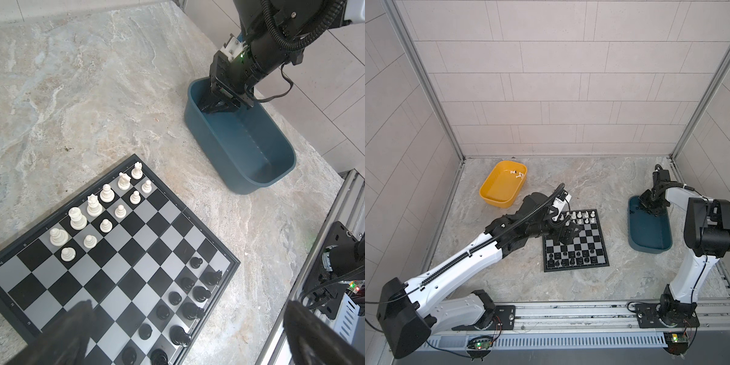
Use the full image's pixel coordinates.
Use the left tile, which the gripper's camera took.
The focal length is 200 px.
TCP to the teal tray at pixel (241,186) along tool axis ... 0.291 m.
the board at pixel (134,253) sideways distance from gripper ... Left by 0.075 m.
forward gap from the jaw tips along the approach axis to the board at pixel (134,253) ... 0.166 m.
